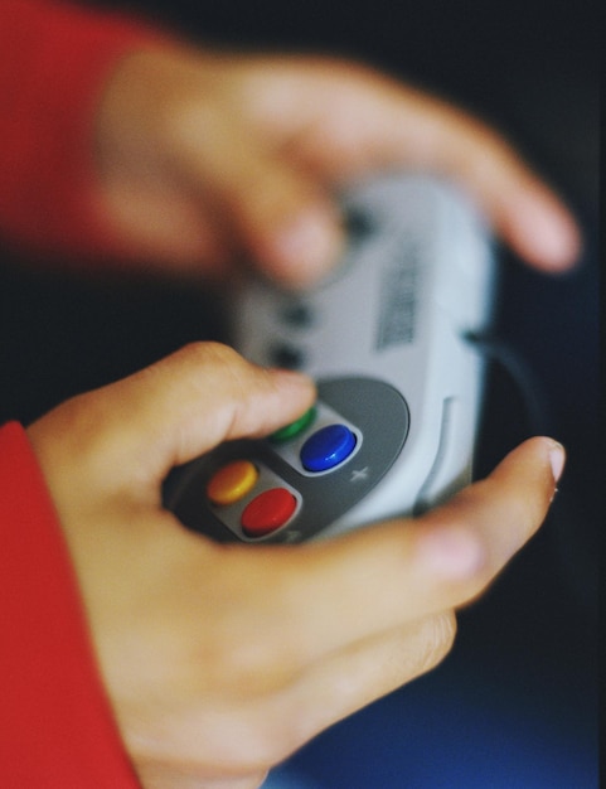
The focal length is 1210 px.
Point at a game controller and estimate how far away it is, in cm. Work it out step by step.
Location: (362, 376)
Edge pixels: (261, 542), (465, 197)
Size in the image = √((465 - 261)² + (542 - 197)²) = 401 px
True size ≈ 9.5 cm
Distance from the camera = focal length × true size / size in the image = 1210 × 9.5 / 401 = 28.7 cm
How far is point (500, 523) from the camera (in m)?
0.24
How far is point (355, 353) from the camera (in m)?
0.30
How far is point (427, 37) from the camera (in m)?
0.33
